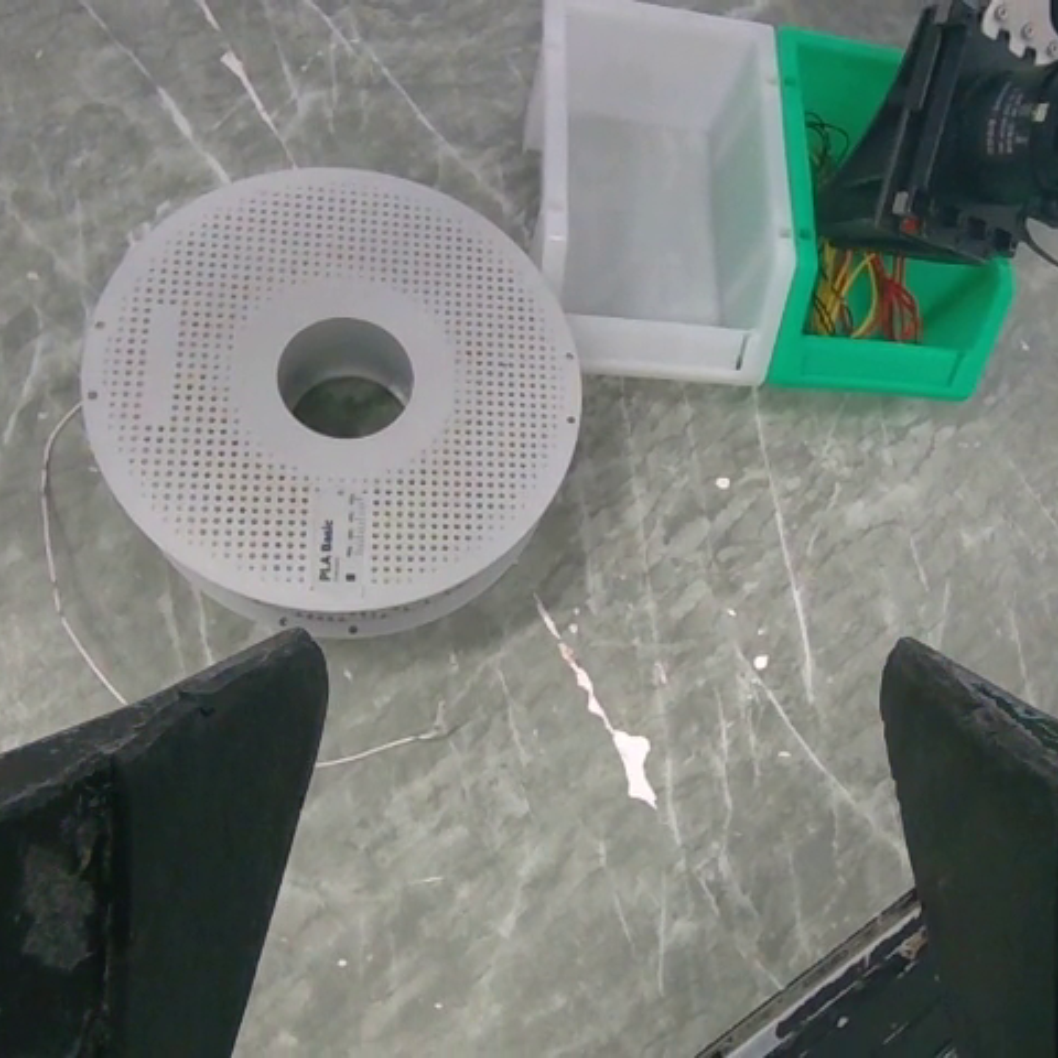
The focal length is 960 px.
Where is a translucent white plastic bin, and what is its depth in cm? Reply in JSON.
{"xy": [664, 252], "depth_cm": 52.8}
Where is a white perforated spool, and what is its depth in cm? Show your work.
Pixel: (340, 534)
Edges: (122, 266), (535, 525)
Size in the image = √((535 − 122)² + (525 − 266)²) = 487 px
Real size ≈ 19.8 cm
Depth = focal length × real size ÷ size in the image = 960 × 19.8 ÷ 487 = 39.0 cm
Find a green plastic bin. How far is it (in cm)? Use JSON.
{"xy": [838, 71], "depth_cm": 51.1}
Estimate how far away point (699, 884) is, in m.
0.444
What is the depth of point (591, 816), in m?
0.440
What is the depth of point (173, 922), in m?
0.101
